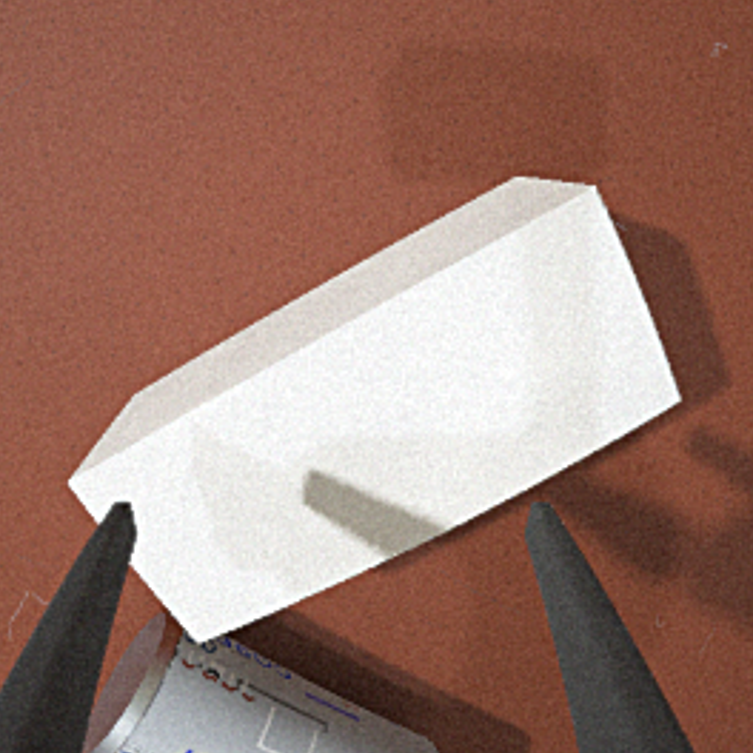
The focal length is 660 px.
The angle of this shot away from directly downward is 19°.
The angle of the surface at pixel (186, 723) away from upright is 45°.
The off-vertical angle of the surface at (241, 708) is 24°.
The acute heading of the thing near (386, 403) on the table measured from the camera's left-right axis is 29°.
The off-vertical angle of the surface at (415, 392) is 90°.
